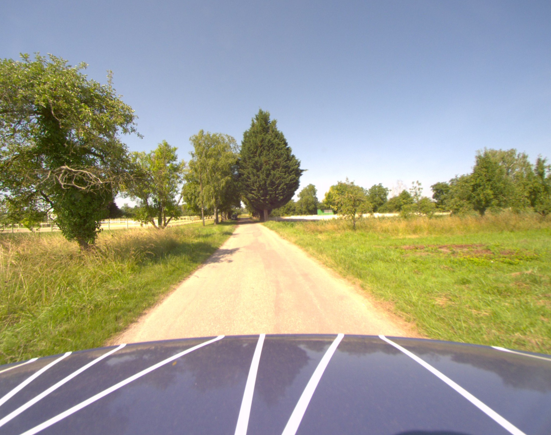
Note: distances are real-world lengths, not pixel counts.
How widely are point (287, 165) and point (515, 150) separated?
5493cm

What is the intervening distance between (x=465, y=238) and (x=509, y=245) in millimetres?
4236

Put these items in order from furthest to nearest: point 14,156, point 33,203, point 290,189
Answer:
point 290,189
point 33,203
point 14,156

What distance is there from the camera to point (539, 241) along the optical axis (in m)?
10.9

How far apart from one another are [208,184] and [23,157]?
29.7 metres

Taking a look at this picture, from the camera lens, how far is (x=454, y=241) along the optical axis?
12454 millimetres

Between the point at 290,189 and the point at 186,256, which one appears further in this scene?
the point at 290,189

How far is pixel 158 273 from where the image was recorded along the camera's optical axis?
6394 millimetres

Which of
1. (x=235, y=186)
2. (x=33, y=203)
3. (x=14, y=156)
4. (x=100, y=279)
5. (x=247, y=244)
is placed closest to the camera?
(x=100, y=279)

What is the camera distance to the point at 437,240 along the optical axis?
550 inches

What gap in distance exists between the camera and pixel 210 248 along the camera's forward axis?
36.0ft

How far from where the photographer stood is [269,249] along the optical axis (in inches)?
424

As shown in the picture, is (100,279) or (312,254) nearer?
(100,279)

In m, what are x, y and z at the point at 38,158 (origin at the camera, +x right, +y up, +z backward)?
(-6.67, 1.65, -6.14)

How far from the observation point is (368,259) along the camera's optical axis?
7405mm

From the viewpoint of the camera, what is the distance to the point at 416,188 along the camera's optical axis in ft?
54.2

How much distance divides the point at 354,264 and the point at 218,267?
423 cm

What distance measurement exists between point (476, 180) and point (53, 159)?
2293 centimetres

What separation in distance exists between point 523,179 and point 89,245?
2816cm

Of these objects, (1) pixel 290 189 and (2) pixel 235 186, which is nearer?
(1) pixel 290 189

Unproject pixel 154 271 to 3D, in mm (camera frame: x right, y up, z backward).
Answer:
(-3472, -1526, -6447)

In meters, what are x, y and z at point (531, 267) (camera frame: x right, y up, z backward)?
(7.39, -1.45, -7.16)

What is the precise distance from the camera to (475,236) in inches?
569
